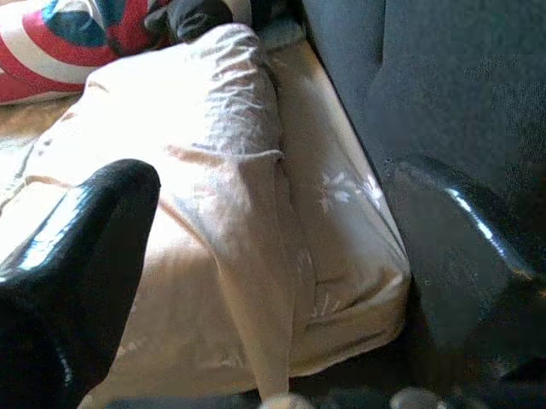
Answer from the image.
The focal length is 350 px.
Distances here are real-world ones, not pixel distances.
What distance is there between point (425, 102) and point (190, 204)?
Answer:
230 mm.
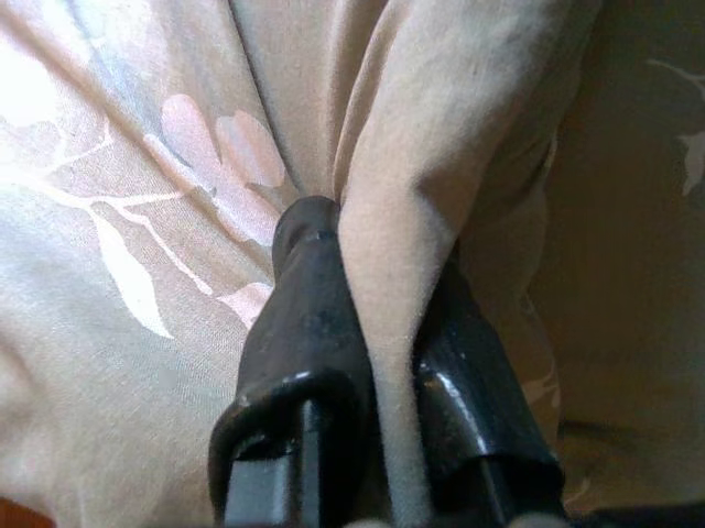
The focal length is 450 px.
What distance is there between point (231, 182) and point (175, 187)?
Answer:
13 mm.
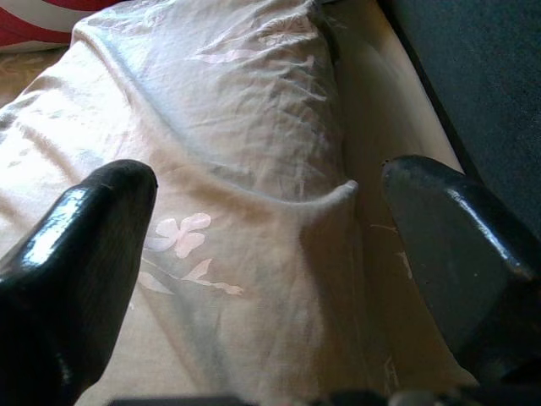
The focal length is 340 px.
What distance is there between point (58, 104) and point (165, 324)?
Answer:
315 mm.
